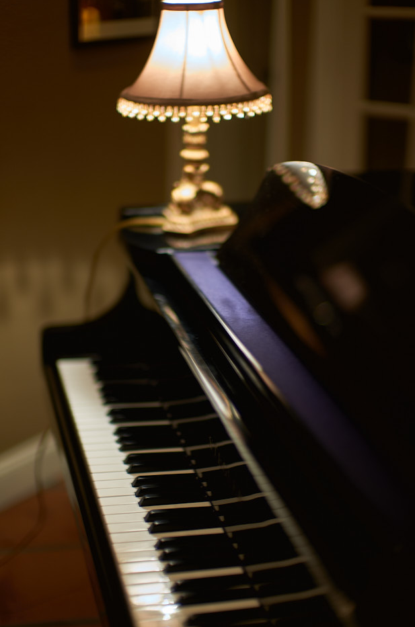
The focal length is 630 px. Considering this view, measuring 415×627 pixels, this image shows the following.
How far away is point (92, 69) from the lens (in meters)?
2.06

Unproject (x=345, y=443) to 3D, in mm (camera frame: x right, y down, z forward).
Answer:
(181, 171, 824)

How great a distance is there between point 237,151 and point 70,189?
36.1 inches

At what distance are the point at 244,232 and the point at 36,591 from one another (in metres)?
1.33

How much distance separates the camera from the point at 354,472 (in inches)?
30.7

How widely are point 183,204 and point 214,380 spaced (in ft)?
1.91

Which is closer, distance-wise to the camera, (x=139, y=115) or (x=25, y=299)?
(x=139, y=115)

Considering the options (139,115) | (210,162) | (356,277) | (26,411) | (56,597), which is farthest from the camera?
(210,162)

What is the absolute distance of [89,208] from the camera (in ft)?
7.25

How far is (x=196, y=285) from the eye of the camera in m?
1.27

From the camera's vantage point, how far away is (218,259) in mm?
1351

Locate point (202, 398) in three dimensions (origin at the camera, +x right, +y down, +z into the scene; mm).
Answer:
(-9, 162, 1191)

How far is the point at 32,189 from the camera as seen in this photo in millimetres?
2036

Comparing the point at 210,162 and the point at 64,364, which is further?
the point at 210,162

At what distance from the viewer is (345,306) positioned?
3.04 ft

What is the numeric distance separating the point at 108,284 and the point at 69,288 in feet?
0.61

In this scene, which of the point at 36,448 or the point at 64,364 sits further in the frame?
the point at 36,448

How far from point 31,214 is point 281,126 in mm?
1139

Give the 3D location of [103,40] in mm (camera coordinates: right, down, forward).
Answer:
(-336, -887, 2039)

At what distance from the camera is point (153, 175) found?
2.38 meters

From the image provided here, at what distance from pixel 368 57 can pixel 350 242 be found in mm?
2012

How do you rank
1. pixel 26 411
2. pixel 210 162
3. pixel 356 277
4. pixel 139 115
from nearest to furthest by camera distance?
pixel 356 277, pixel 139 115, pixel 26 411, pixel 210 162

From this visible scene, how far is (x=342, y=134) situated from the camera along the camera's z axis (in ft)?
9.21
